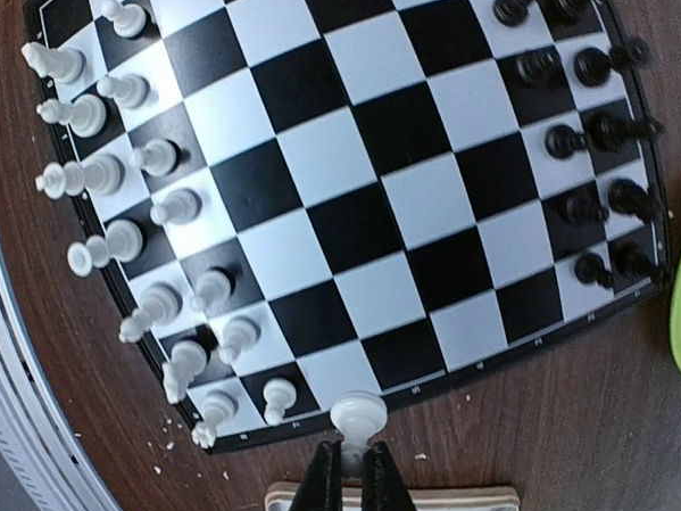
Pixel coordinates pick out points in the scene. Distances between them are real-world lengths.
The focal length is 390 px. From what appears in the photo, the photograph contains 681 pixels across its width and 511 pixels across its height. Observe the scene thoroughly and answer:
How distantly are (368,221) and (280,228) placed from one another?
0.037 meters

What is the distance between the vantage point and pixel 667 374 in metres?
0.191

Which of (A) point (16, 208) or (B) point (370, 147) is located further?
(A) point (16, 208)

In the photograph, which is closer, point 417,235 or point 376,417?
point 376,417

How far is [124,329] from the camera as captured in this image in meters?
0.137

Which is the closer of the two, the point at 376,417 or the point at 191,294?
the point at 376,417

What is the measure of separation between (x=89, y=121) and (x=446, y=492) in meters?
0.286

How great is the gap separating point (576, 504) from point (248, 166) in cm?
33.4

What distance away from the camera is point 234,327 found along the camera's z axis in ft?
0.545

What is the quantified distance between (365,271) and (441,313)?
0.129ft

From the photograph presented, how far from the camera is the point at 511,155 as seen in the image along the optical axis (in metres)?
0.146

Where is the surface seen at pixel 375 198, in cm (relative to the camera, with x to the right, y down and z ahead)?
(1.4, -2.3, 15.4)

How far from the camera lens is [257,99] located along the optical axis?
0.475 feet

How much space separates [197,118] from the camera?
0.147 m

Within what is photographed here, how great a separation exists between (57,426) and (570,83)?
38.4cm

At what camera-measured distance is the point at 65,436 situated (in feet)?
0.723

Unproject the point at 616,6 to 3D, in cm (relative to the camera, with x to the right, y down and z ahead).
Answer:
(14.6, -13.2, 13.7)

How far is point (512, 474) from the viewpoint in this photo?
0.695 ft

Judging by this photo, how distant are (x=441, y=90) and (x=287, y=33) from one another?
0.067m

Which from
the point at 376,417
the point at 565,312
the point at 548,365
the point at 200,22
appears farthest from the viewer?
the point at 548,365

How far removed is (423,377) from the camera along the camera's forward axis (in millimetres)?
175

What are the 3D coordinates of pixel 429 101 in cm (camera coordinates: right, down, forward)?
(3.5, -6.1, 14.3)

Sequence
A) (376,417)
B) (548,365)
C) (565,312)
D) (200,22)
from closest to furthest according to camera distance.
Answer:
(376,417) → (200,22) → (565,312) → (548,365)
